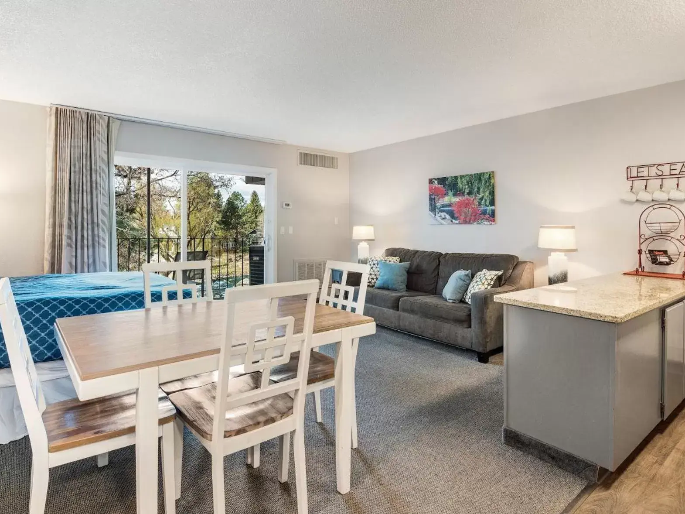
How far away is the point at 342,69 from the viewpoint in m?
3.16

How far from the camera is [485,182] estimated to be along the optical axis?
15.6ft

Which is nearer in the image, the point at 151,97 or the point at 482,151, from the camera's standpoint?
the point at 151,97

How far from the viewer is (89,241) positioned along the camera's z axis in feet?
13.8

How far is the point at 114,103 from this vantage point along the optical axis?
3.90 meters

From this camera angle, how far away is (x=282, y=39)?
266 centimetres

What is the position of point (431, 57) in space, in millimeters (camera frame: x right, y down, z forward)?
(642, -1446, 2959)

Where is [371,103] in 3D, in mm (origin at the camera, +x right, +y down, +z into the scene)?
(284, -1516, 4007)

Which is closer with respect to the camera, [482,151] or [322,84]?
[322,84]

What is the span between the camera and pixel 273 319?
56.4 inches

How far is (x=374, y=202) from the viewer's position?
619cm

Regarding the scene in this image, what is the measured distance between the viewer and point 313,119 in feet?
15.0

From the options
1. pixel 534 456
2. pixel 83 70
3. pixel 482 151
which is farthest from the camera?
pixel 482 151

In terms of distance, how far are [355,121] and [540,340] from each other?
337 centimetres

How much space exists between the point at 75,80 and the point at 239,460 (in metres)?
3.34

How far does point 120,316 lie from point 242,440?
946 millimetres

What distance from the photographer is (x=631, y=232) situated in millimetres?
3691

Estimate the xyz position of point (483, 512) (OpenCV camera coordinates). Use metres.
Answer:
(0.58, 1.06, 1.69)

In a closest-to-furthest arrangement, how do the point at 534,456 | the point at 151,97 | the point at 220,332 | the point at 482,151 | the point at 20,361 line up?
the point at 20,361 → the point at 220,332 → the point at 534,456 → the point at 151,97 → the point at 482,151

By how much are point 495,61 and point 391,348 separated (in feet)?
8.53

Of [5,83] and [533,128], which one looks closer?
[5,83]

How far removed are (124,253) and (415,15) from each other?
433cm

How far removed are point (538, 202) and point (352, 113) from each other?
7.18ft
